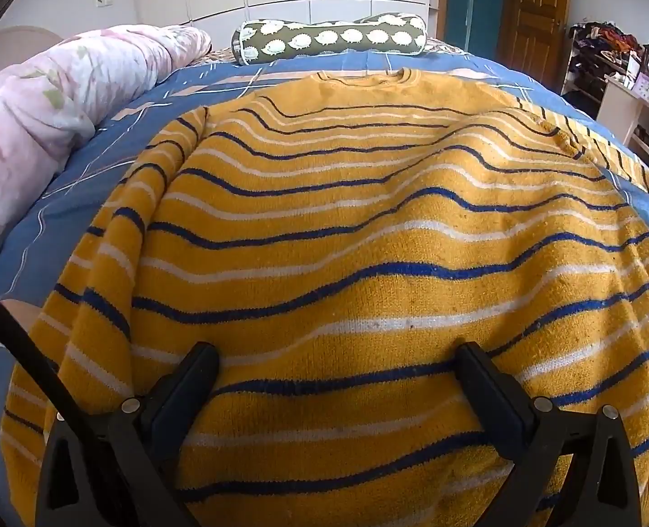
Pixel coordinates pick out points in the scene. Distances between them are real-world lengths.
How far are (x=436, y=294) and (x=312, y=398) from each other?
0.061 meters

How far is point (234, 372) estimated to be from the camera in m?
0.098

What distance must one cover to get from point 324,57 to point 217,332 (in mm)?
528

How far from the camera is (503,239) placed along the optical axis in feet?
0.388

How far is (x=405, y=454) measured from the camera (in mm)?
74

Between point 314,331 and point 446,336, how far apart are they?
0.051 meters

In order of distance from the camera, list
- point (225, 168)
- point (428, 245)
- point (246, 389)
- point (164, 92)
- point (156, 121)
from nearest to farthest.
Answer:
point (246, 389)
point (428, 245)
point (225, 168)
point (156, 121)
point (164, 92)

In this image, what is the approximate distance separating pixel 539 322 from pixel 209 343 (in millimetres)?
134

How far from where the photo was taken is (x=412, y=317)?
98 mm

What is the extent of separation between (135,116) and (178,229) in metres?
0.394

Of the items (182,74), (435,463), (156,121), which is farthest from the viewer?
(182,74)

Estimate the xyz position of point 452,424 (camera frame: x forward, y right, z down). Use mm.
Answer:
(77, 43, 55)

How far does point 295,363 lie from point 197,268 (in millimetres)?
67

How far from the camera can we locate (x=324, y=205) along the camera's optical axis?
14.4 centimetres

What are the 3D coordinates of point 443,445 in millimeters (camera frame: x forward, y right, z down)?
(72, 39, 61)

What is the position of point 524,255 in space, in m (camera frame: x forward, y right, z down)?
(0.109, 0.095, -0.004)

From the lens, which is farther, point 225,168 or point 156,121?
point 156,121

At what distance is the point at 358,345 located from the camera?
0.094 metres

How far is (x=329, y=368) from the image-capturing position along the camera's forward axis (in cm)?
9.2

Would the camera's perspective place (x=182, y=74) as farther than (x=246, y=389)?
Yes

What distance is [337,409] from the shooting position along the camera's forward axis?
0.086 metres

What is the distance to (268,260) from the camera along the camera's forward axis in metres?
0.125
